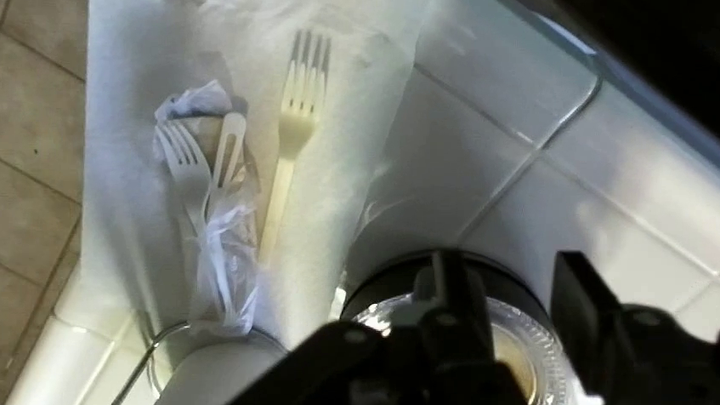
closer to viewer point x=58, y=347 vs point x=630, y=402:
Point x=630, y=402.
the paper sheet @ x=355, y=122 depth value:
37 cm.
more distant of point x=585, y=54 / point x=163, y=327:
Point x=163, y=327.
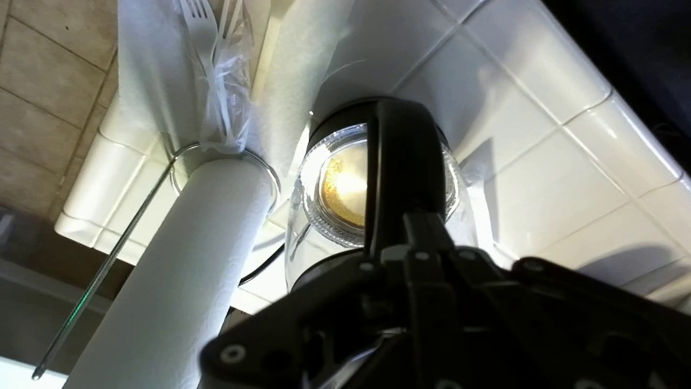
closer to viewer point x=461, y=96 vs point x=551, y=247:
Point x=461, y=96.
point x=108, y=286 depth value:
196 cm.
more distant of the kettle @ x=342, y=202 / point x=38, y=106:
Point x=38, y=106.
